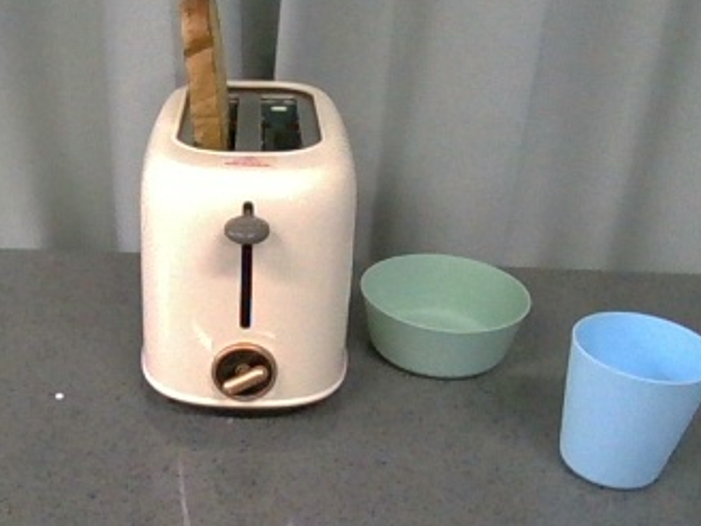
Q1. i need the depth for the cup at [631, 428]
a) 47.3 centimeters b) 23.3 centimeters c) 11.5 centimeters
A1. a) 47.3 centimeters

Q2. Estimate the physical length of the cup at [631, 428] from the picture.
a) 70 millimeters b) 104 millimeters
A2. b) 104 millimeters

